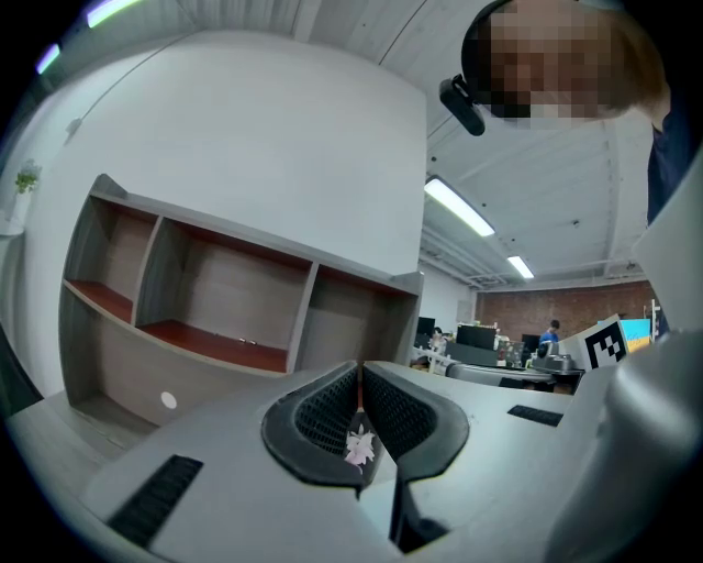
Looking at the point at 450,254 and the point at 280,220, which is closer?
the point at 280,220

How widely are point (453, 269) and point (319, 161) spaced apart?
4.00 meters

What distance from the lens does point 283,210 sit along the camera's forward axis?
392 mm

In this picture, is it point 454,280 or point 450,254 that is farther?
point 454,280

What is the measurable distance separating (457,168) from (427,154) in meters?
0.37

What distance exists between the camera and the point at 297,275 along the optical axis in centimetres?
39.6

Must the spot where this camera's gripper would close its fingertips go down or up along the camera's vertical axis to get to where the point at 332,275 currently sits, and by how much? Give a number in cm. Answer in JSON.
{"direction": "up", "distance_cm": 6.7}

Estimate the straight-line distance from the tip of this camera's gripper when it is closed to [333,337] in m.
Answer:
0.33

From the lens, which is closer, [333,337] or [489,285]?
[333,337]

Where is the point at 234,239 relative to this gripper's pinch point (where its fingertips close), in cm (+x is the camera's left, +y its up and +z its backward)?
(21.8, 12.8, -13.9)

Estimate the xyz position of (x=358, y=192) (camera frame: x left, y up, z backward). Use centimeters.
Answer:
(-1.2, 27.6, -48.1)

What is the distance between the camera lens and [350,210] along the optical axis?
46.7 cm

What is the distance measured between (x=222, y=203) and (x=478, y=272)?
14.632 feet

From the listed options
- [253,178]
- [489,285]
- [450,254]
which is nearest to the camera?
[253,178]

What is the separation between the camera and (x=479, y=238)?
234.5 centimetres

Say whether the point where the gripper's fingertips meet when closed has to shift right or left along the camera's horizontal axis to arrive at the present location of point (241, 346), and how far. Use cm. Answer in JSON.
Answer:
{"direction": "left", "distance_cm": 24.7}

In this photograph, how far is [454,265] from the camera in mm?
3569

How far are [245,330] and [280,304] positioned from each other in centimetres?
10.5

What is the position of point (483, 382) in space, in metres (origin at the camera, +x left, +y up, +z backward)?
(-0.117, -0.092, -0.115)

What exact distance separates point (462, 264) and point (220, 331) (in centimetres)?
418.4

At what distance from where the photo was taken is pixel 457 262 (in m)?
3.35

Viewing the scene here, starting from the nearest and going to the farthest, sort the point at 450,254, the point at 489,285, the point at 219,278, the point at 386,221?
the point at 219,278
the point at 386,221
the point at 450,254
the point at 489,285

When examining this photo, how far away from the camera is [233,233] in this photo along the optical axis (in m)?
0.23

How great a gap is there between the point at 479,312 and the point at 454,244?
2.66 meters

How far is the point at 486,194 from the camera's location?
1568 mm

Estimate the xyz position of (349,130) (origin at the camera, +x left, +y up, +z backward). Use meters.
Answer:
(0.018, 0.559, -0.488)

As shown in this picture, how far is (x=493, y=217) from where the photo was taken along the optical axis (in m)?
1.86
